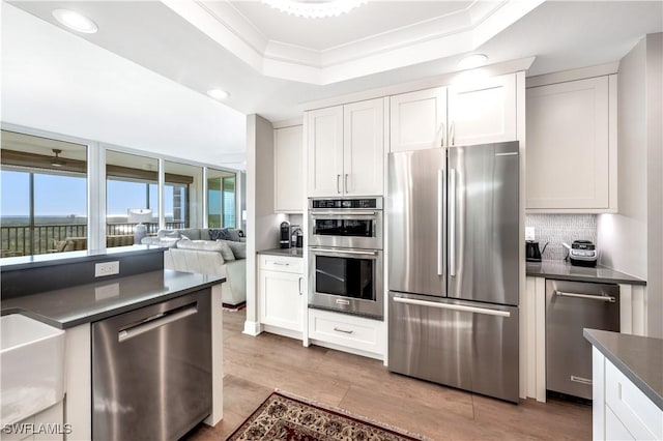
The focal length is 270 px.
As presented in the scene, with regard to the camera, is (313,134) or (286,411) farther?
(313,134)

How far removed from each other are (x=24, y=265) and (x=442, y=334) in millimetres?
2559

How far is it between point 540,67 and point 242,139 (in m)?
4.45

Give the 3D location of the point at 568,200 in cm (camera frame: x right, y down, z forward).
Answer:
(185, -16, 211)

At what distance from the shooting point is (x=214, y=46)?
180 cm

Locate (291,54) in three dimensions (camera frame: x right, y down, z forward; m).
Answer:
(-0.33, -1.36, 2.22)

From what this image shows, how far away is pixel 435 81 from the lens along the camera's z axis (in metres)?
2.20

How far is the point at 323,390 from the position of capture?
6.86 ft

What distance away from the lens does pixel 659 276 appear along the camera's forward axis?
1653 millimetres

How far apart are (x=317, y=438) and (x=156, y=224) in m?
6.25

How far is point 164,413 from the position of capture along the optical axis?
1422 mm

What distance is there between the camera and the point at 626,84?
6.21 feet

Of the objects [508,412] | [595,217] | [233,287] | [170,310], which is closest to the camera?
[170,310]

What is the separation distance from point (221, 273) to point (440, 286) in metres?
3.08

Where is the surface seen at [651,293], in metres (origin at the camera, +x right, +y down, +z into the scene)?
(1.96, 0.45, 1.66)

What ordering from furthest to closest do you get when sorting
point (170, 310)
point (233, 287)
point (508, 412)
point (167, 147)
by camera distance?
1. point (167, 147)
2. point (233, 287)
3. point (508, 412)
4. point (170, 310)

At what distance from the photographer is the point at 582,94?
207 centimetres

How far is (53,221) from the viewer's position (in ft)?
15.4

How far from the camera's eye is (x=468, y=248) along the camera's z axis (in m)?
2.02

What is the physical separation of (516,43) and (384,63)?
87cm

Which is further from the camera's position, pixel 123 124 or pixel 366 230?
pixel 123 124

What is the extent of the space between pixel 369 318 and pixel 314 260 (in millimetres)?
754

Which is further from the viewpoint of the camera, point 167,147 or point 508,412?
point 167,147
